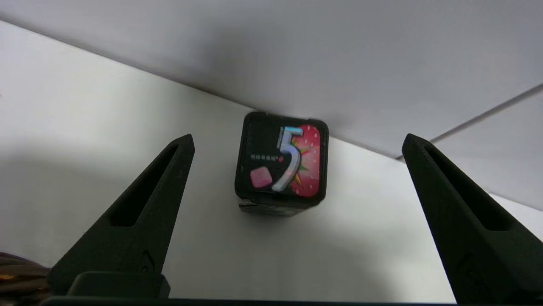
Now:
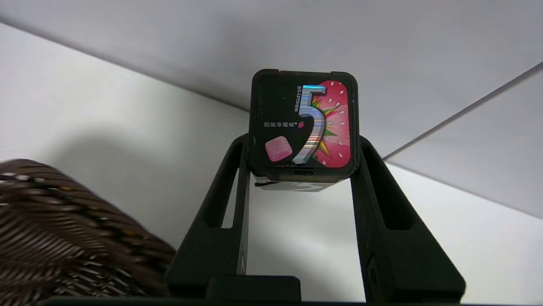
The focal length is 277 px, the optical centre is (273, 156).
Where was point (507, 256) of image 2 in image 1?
out of view
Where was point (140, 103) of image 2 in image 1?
[91, 71]
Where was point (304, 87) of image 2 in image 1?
moved
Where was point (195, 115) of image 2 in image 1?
[165, 87]
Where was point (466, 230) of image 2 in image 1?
hidden
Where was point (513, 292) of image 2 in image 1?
out of view
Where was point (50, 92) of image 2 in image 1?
out of view
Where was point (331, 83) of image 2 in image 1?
moved
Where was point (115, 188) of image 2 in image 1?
[56, 185]
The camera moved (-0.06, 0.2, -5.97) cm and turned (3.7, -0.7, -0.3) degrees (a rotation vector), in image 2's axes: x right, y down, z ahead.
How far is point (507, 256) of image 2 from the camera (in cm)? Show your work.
Same point in image 1: out of view, so can't triangulate
Estimated depth ≈ 26.2 cm
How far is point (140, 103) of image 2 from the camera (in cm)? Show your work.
Same point in image 1: (91, 71)
Lens distortion: small
Without the rotation = (91, 71) rotated by (-3.7, 0.7, 0.3) degrees = (99, 90)
Disparity in x = 99 - 140 = -41 px
Pixels from centre = 99 - 273 = -174 px
Depth = (focal length * move right - pixels from centre * move ahead) / disparity = (277 * (-0.06) - (-174) * (-5.97)) / (-41) = (-16.62 - 1038.78) / (-41) = -1055.4 / (-41) = 25.7 cm
